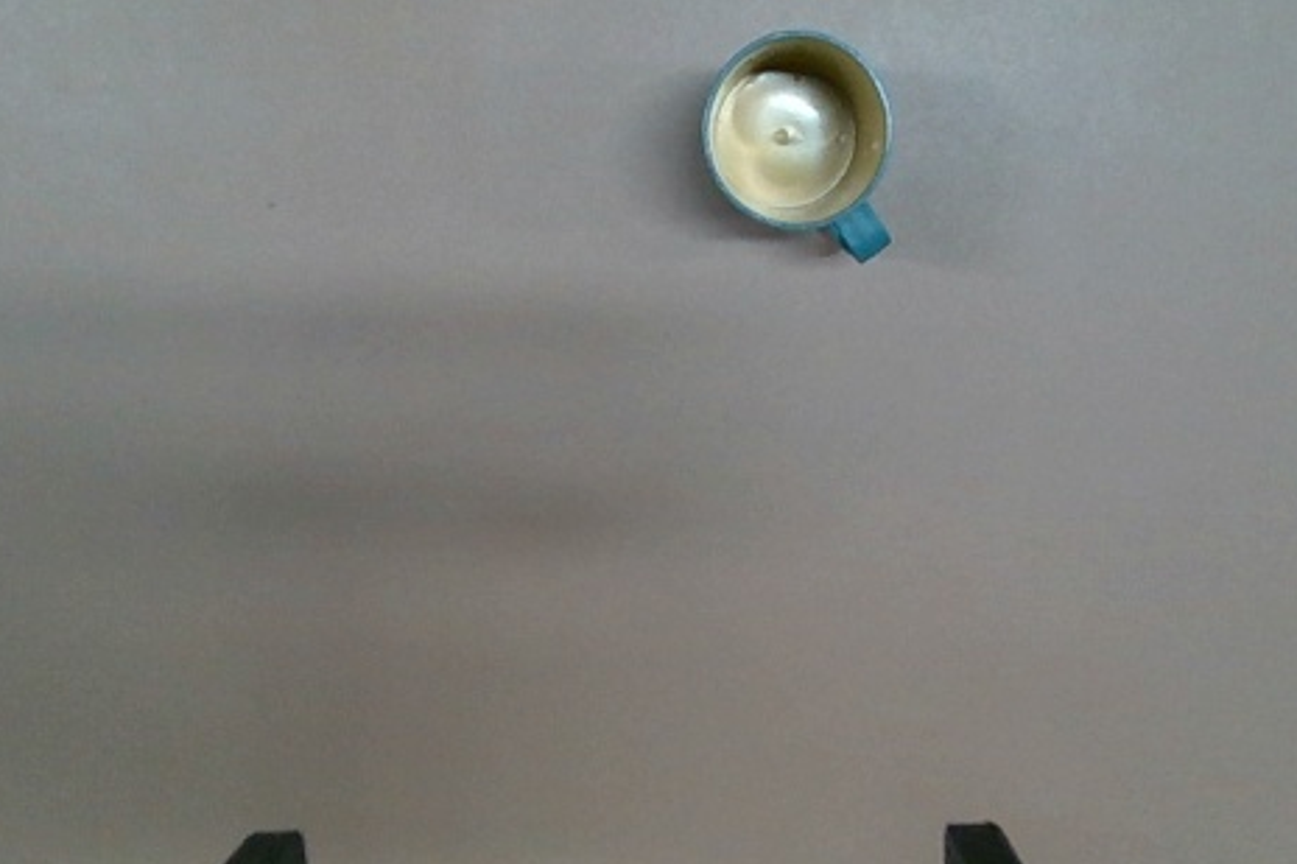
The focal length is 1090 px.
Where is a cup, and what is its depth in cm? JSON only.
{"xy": [798, 124], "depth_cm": 55.2}
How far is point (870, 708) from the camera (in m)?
0.64
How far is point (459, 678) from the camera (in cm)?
63.6
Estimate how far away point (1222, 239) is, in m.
0.56
